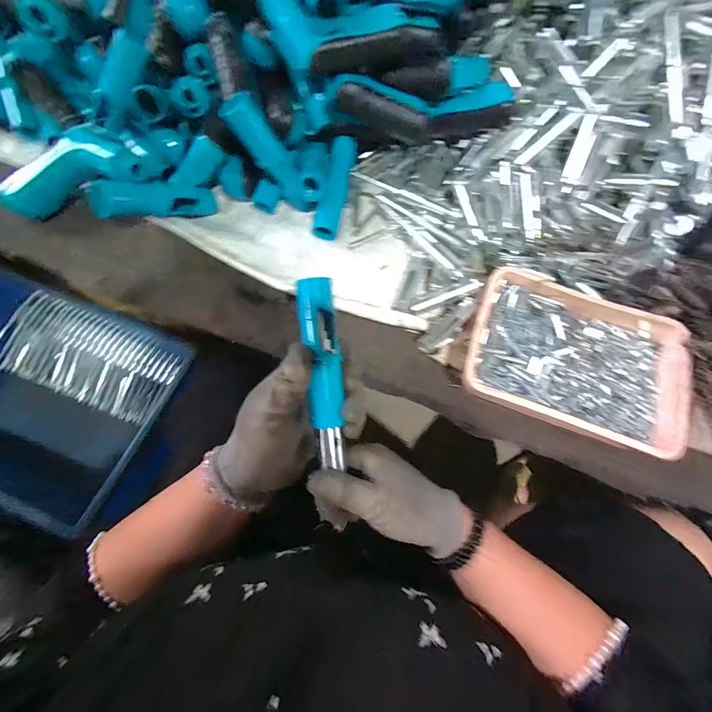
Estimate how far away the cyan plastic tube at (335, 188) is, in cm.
38.0
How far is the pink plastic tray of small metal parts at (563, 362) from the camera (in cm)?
32.9
